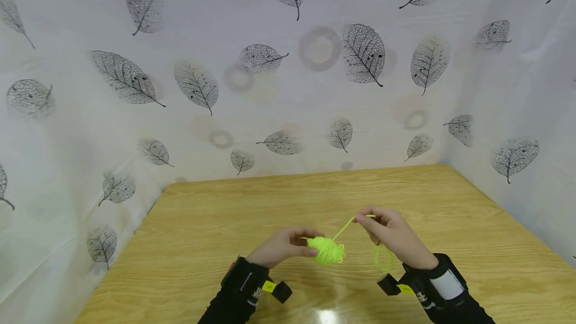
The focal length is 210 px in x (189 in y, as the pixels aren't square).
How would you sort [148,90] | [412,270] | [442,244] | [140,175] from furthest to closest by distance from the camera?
[140,175]
[148,90]
[442,244]
[412,270]

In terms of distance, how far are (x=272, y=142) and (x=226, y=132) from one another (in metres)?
0.14

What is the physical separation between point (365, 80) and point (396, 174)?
1.208ft

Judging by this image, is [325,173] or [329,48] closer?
[329,48]

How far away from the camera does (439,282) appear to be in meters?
0.28

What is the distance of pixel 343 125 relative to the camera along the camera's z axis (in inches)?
25.02

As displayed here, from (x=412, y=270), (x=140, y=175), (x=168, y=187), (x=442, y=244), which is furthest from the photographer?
(x=168, y=187)

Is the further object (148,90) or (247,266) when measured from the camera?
(148,90)

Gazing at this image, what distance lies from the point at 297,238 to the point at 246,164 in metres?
0.38

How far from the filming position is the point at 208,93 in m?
0.56

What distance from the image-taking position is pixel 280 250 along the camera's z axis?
371 millimetres

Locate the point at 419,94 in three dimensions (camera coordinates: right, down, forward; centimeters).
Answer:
(35.7, -20.6, 58.2)

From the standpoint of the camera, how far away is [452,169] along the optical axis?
2.323 ft

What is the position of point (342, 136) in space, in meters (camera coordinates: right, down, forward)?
(0.168, -0.088, 0.664)

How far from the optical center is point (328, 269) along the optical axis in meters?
0.45

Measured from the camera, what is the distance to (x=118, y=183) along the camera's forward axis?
1.845ft

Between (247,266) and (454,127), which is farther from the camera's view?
(454,127)

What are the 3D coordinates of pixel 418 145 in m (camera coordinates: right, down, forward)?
(0.425, -0.059, 0.696)

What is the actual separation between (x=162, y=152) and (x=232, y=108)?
0.29 m

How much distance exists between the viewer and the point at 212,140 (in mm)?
655

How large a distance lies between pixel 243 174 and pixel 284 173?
0.15 m

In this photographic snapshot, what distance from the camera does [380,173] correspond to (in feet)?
2.38

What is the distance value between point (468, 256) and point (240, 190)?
24.07 inches
